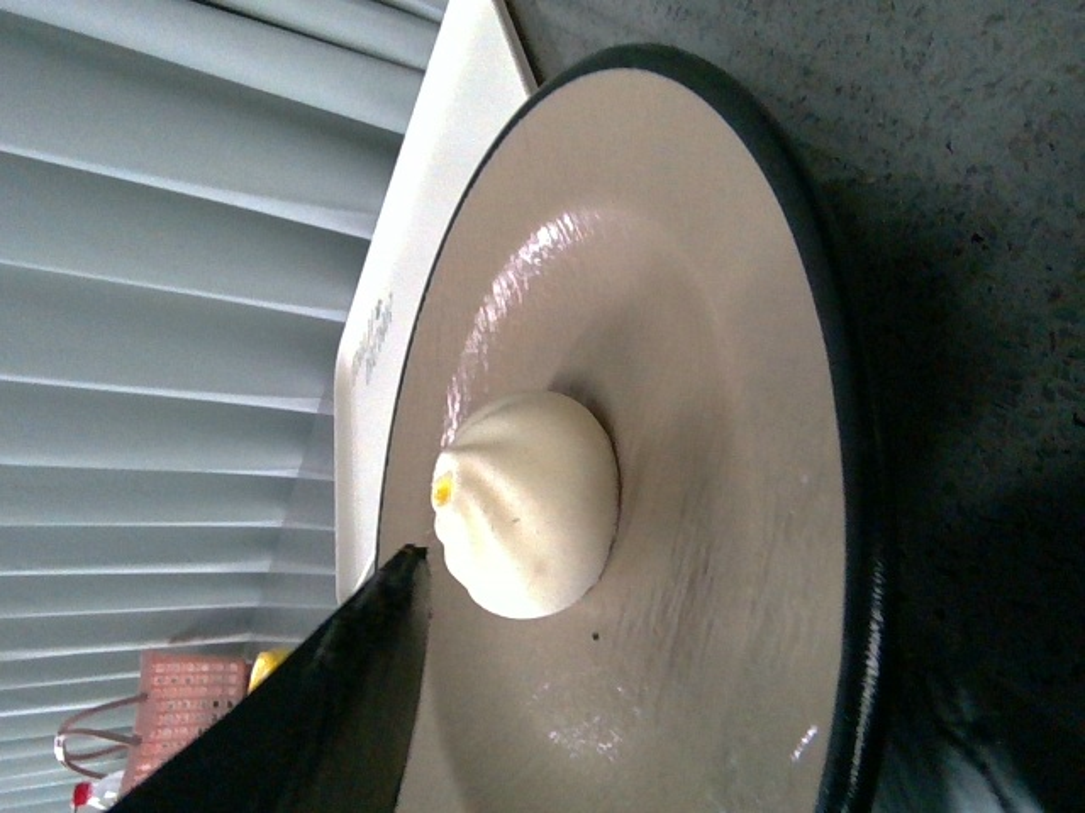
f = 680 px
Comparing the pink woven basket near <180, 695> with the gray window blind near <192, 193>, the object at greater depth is the pink woven basket.
